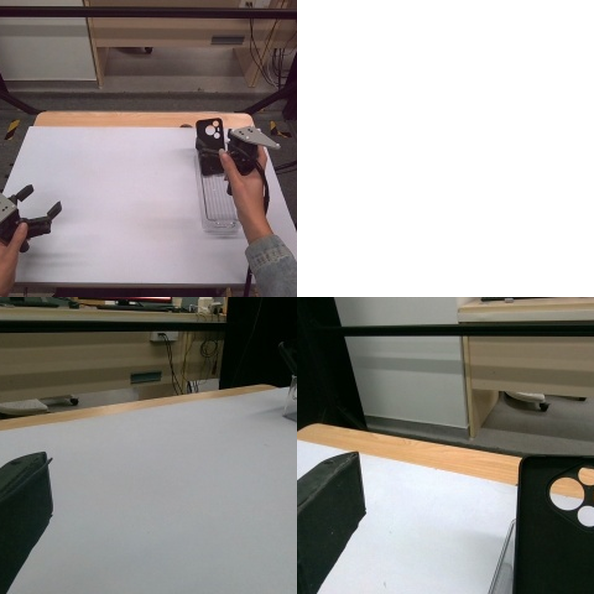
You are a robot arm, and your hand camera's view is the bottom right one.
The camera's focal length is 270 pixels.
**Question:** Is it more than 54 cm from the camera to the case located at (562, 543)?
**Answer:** Nope

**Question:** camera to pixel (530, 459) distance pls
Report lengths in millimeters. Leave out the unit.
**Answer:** 243

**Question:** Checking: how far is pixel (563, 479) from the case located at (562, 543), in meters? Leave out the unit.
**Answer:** 0.193

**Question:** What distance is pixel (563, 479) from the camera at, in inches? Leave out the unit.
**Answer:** 15.5

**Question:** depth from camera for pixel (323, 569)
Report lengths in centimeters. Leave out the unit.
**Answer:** 6.8

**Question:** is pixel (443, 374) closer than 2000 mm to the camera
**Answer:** Yep

